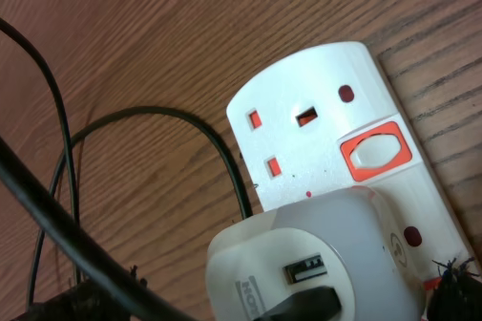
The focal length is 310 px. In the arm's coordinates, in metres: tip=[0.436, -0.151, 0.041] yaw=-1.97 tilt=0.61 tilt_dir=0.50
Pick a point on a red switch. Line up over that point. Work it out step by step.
Red switch: at (373, 152)
Spot straight below the gripper: (287, 284)
Offset right in the picture ≈ 0.017 m
Offset up in the picture ≈ 0.041 m
Picture right, in the arm's axes = (cos(yaw), sin(yaw)) = (cos(-1.97), sin(-1.97)) = (-0.389, -0.921)
Picture up, in the arm's axes = (-sin(yaw), cos(yaw)) = (0.921, -0.389)
Move = offset right × picture right + offset up × picture up = 0.017 × (-0.389, -0.921) + 0.041 × (0.921, -0.389) = (0.031, -0.032) m
New position = tip + move = (0.436, -0.151) + (0.031, -0.032) = (0.467, -0.183) m
Length of the move = √(0.031² + (-0.032)²) = 0.045 m
Lined up before moving (within 0.02 m)? 0.045 ≥ 0.02, so no
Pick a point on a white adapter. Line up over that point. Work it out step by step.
White adapter: at (301, 258)
Spot straight below the gripper: (287, 284)
Offset right in the picture ≈ 0.007 m
Offset up in the picture ≈ 0.012 m
Picture right, in the arm's axes = (cos(yaw), sin(yaw)) = (cos(-1.97), sin(-1.97)) = (-0.389, -0.921)
Picture up, in the arm's axes = (-sin(yaw), cos(yaw)) = (0.921, -0.389)
Move = offset right × picture right + offset up × picture up = 0.007 × (-0.389, -0.921) + 0.012 × (0.921, -0.389) = (0.008, -0.011) m
New position = tip + move = (0.436, -0.151) + (0.008, -0.011) = (0.444, -0.162) m
Length of the move = √(0.008² + (-0.011)²) = 0.014 m
Lined up before moving (within 0.02 m)? 0.014 < 0.02, so yes
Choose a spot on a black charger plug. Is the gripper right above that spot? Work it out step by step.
Black charger plug: at (296, 315)
Spot straight below the gripper: (287, 284)
Offset right in the picture ≈ 0.013 m
Offset up in the picture ≈ 0.005 m, after correcting for the viewing angle (in raw pixels, the point is below the landing spot)
Picture right, in the arm's axes = (cos(yaw), sin(yaw)) = (cos(-1.97), sin(-1.97)) = (-0.389, -0.921)
Picture up, in the arm's axes = (-sin(yaw), cos(yaw)) = (0.921, -0.389)
Move = offset right × picture right + offset up × picture up = 0.013 × (-0.389, -0.921) + 0.005 × (0.921, -0.389) = (0.000, -0.014) m
New position = tip + move = (0.436, -0.151) + (0.000, -0.014) = (0.436, -0.165) m
Length of the move = √(0.000² + (-0.014)²) = 0.014 m
Lined up (within 0.02 m)? 0.014 < 0.02, so yes
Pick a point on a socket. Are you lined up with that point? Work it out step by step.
Socket: at (310, 96)
Spot straight below the gripper: (287, 284)
Offset right in the picture ≈ -0.007 m, after correcting for the viewing angle (in raw pixels, the point is right of the landing spot)
Offset up in the picture ≈ 0.062 m
Picture right, in the arm's axes = (cos(yaw), sin(yaw)) = (cos(-1.97), sin(-1.97)) = (-0.389, -0.921)
Picture up, in the arm's axes = (-sin(yaw), cos(yaw)) = (0.921, -0.389)
Move = offset right × picture right + offset up × picture up = -0.007 × (-0.389, -0.921) + 0.062 × (0.921, -0.389) = (0.060, -0.018) m
New position = tip + move = (0.436, -0.151) + (0.060, -0.018) = (0.496, -0.169) m
Length of the move = √(0.060² + (-0.018)²) = 0.063 m
Lined up (within 0.02 m)? 0.063 ≥ 0.02, so no
